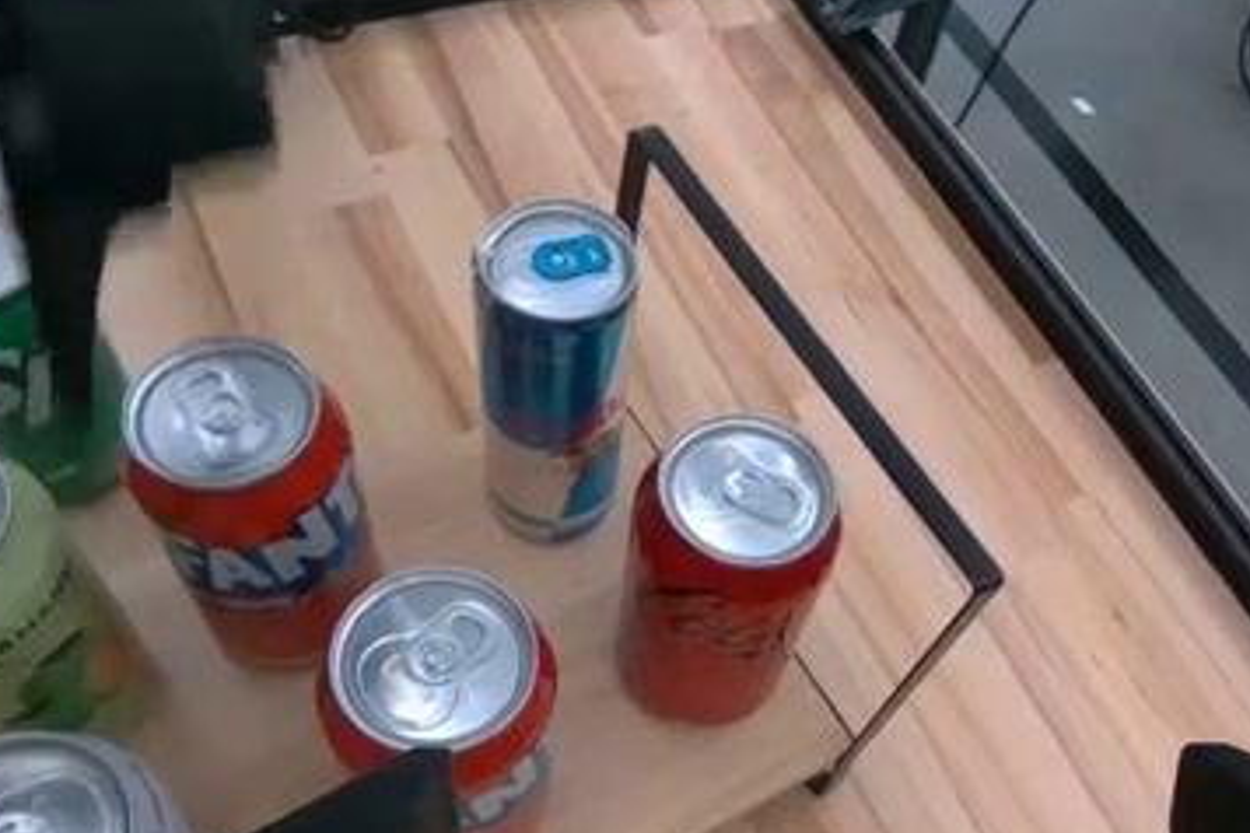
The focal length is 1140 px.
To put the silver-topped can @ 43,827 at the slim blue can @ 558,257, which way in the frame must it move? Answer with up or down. Up.
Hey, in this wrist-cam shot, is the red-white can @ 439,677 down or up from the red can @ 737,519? Down.
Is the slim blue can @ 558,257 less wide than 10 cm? Yep.
